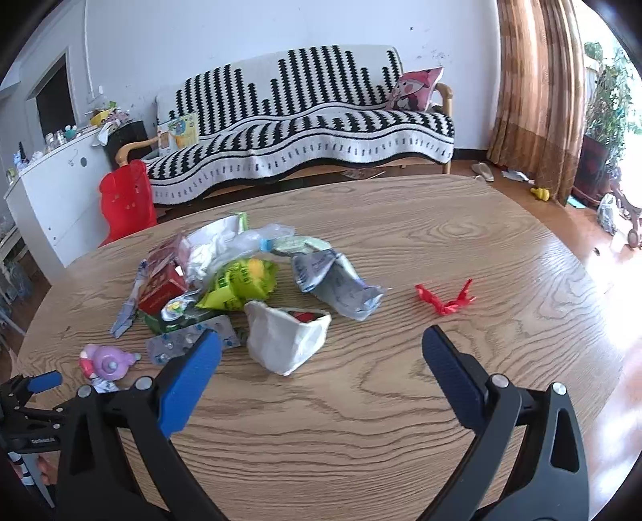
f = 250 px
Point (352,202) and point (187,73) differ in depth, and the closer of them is point (352,202).
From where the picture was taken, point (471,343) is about 19.1 cm away.
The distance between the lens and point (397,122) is 88.7 cm.
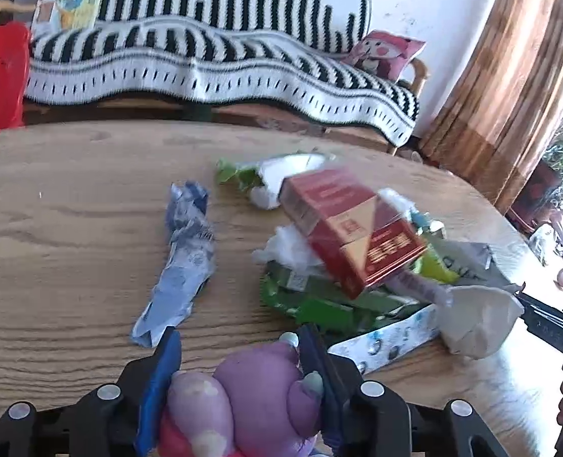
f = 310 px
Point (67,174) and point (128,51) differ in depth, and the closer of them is point (67,174).
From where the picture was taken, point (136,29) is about 78.0 cm away.
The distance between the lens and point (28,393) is 10.7 cm.
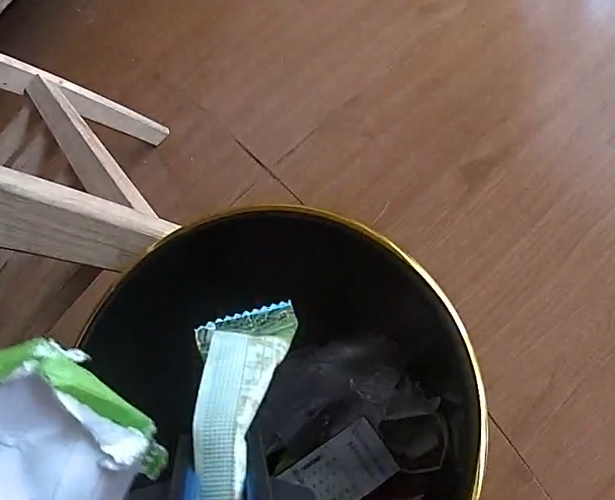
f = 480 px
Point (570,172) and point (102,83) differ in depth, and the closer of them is point (570,172).
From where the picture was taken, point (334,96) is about 68.6 cm away.
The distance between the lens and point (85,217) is 28.4 cm.
